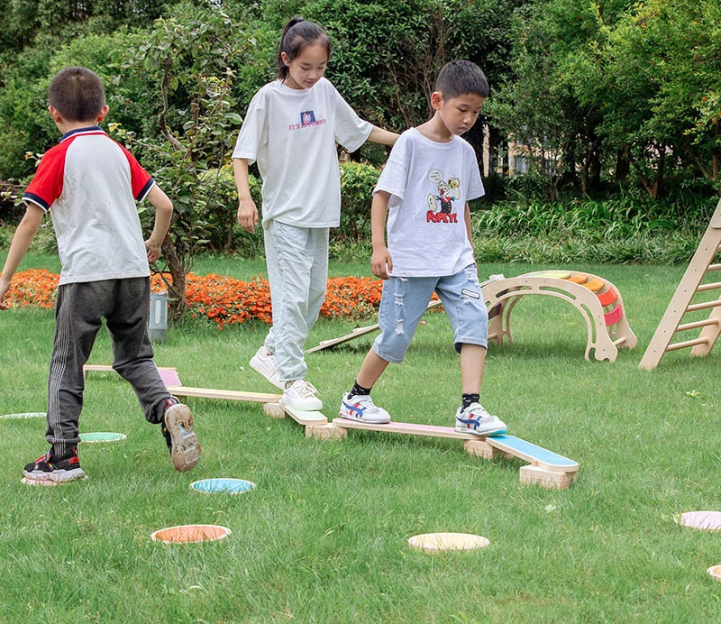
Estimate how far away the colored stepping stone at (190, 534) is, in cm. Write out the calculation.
Opposite edges: (150, 537), (230, 530)
Actual size ≈ 26.2 cm
Apparent size = √((230 − 150)² + (537 − 530)²) = 80 px
Focal length ≈ 910 px
Distance = focal length × actual size / apparent size = 910 × 26.2 / 80 = 298.0 cm
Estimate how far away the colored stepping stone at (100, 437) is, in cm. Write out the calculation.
Opposite edges: (80, 438), (126, 435)
Actual size ≈ 21.8 cm
Apparent size = √((126 − 80)² + (438 − 435)²) = 46 px
Distance = focal length × actual size / apparent size = 910 × 21.8 / 46 = 431.3 cm
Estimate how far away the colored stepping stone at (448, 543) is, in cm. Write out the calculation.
Opposite edges: (408, 543), (488, 540)
Actual size ≈ 24.9 cm
Apparent size = √((488 − 408)² + (543 − 540)²) = 80 px
Distance = focal length × actual size / apparent size = 910 × 24.9 / 80 = 283.2 cm
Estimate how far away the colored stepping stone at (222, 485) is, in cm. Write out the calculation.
Opposite edges: (190, 484), (254, 487)
Actual size ≈ 25.1 cm
Apparent size = √((254 − 190)² + (487 − 484)²) = 64 px
Distance = focal length × actual size / apparent size = 910 × 25.1 / 64 = 356.9 cm
